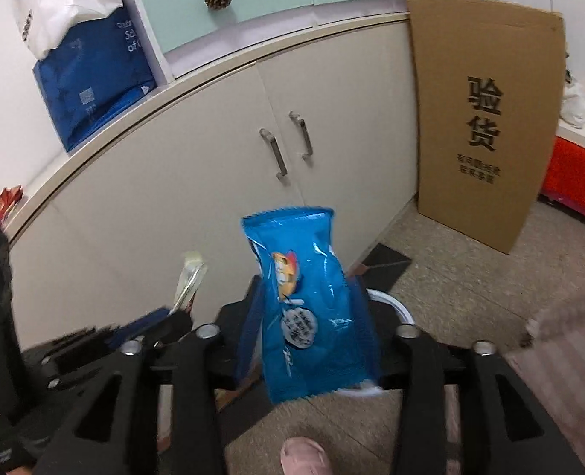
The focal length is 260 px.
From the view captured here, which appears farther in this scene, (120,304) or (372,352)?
(120,304)

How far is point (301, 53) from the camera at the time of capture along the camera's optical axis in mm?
387

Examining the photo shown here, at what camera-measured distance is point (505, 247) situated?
0.73m

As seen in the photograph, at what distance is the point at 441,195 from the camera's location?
84.7 centimetres

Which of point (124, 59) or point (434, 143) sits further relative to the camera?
point (434, 143)

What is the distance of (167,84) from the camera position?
14.55 inches

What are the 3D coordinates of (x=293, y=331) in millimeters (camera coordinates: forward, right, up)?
(107, 0, -40)

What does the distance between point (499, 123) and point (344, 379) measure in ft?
2.50

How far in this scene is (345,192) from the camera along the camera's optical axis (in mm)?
657

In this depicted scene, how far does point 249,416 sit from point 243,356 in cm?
81.0

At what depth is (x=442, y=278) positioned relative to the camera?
0.79m

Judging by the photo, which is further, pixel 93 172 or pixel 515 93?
pixel 515 93

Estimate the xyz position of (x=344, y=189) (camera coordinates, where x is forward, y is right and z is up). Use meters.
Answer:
(0.650, 0.132, 0.122)

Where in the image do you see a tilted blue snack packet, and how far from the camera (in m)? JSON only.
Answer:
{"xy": [307, 311], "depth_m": 0.111}

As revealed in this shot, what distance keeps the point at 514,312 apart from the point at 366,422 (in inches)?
22.89

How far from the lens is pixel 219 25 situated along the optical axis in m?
0.35

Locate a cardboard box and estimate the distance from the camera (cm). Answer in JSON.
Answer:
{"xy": [481, 132], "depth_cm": 56.4}

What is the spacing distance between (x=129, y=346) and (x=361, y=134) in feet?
2.09

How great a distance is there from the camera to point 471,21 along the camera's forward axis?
35.0cm

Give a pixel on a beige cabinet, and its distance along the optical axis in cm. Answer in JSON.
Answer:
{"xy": [222, 175], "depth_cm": 41.3}
